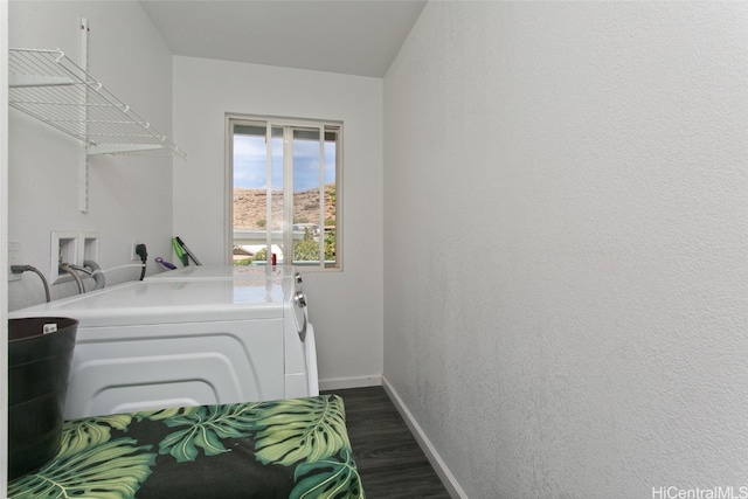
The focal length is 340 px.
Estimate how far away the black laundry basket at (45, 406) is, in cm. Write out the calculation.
Edge pixels: (39, 317), (39, 468)
True size ≈ 24.2 cm
Size in pixels = 468 − 317 = 151 px
Depth = focal length × true size ÷ size in pixels = 340 × 24.2 ÷ 151 = 54.5 cm
